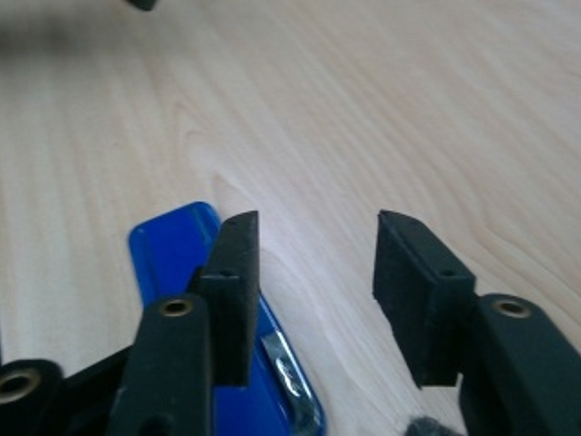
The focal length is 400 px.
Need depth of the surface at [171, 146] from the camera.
about 0.251 m
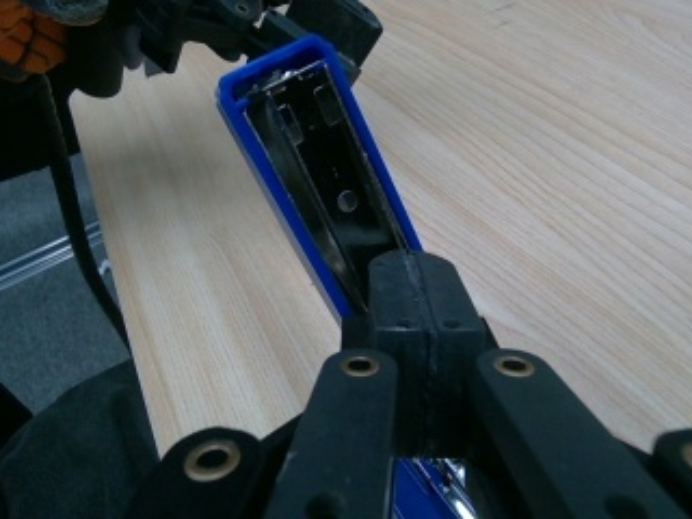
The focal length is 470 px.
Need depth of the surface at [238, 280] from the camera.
about 0.220 m
